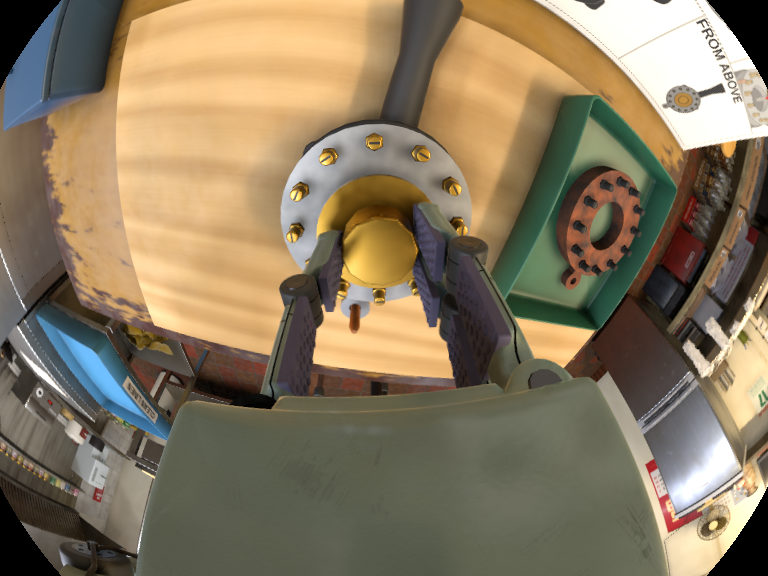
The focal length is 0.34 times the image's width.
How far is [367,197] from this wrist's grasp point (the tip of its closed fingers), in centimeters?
3.4

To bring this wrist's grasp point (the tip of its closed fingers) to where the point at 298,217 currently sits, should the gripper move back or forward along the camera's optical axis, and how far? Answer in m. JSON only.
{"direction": "forward", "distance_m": 0.032}

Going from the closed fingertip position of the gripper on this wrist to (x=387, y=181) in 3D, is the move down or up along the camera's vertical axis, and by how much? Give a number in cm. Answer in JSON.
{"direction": "up", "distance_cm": 4.1}

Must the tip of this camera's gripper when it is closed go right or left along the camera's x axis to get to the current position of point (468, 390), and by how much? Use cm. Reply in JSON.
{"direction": "right", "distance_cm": 1.8}

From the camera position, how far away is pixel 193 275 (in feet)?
0.817

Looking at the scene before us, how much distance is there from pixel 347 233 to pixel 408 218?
0.038m

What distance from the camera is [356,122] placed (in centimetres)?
14.5

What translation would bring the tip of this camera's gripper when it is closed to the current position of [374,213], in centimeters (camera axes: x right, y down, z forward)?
(-0.2, -2.1, -0.6)

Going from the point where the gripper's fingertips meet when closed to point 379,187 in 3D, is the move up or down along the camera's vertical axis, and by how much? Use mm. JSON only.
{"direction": "up", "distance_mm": 38}

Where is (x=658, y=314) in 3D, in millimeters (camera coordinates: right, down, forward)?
(2180, 210, 1233)

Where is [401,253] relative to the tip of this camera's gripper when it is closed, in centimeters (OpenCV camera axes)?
(1.1, -0.2, 0.1)

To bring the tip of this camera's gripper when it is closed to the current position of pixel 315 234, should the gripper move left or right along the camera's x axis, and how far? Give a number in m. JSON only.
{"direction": "left", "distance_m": 0.044}

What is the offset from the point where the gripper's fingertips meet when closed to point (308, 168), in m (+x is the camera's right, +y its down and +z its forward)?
(-0.044, -0.058, 0.014)

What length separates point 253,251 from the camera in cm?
23.8

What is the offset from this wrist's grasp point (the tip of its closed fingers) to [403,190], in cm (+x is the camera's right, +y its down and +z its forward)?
(1.3, -3.7, 0.3)

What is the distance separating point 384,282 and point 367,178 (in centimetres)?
5.6

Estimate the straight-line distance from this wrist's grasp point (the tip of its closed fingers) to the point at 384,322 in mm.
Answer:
180

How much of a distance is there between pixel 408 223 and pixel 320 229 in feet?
0.164

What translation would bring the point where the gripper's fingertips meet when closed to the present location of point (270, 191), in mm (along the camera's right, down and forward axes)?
(-98, -70, 76)

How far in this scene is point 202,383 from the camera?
1.690 meters
